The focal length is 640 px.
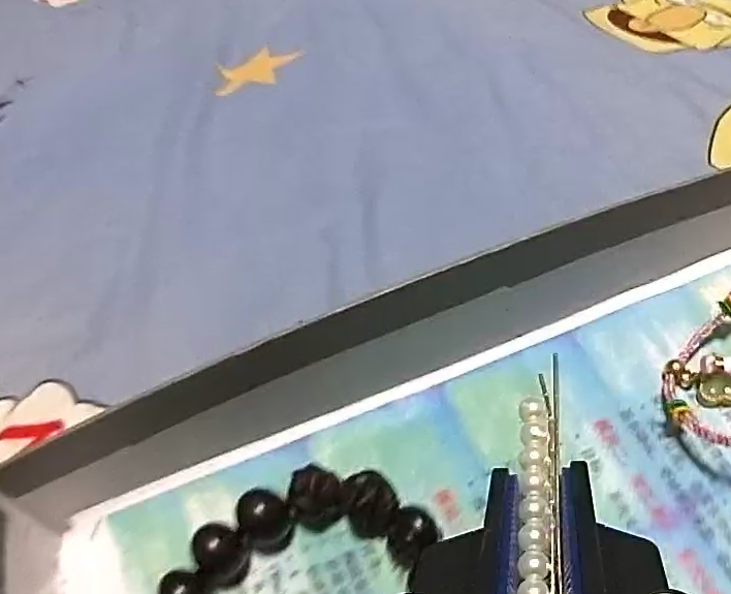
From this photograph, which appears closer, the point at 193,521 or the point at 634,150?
the point at 193,521

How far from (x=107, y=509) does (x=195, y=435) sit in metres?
0.038

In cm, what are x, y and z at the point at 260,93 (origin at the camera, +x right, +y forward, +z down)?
(-5.7, 31.1, -10.2)

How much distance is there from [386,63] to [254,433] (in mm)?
214

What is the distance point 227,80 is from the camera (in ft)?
1.078

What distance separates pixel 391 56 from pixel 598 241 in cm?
19.3

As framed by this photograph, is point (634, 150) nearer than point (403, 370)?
No

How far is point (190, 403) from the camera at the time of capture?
157 mm

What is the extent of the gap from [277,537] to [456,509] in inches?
1.80

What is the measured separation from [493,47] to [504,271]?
0.191m

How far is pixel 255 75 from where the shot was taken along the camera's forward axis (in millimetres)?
326

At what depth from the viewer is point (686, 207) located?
16.5 centimetres

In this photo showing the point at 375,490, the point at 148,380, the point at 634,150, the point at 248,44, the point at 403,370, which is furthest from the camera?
the point at 248,44

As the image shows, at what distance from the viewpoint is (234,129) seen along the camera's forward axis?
0.955 ft

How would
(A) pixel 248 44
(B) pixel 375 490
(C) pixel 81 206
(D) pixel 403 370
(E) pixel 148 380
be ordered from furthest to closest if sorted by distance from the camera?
(A) pixel 248 44
(C) pixel 81 206
(E) pixel 148 380
(D) pixel 403 370
(B) pixel 375 490

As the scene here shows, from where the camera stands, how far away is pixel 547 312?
17.3 cm

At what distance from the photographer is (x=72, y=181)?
0.291 meters

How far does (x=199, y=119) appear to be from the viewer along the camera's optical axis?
30.5cm

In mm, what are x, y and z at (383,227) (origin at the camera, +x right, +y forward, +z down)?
(6, 225, -24)

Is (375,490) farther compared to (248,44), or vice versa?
(248,44)

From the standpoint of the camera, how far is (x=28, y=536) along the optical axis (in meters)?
0.155

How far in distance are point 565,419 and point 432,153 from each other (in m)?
0.131

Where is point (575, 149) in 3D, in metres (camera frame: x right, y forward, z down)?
(0.081, 0.238, -0.060)
